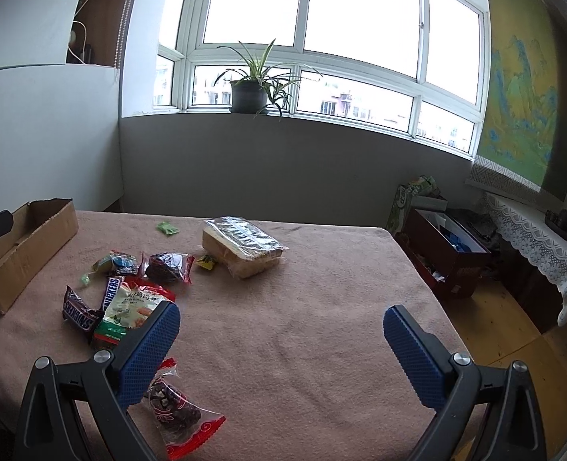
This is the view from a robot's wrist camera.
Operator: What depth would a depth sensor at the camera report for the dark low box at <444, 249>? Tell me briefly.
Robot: Roughly 63.1 centimetres.
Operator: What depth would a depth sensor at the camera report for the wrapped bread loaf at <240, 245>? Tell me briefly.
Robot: Roughly 32.1 centimetres.
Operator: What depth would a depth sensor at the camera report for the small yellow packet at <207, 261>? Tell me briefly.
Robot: Roughly 33.8 centimetres.
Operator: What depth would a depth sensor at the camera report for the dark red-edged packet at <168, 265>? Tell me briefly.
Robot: Roughly 28.7 centimetres.
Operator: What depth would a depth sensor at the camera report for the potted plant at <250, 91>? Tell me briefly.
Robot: Roughly 74.1 centimetres.
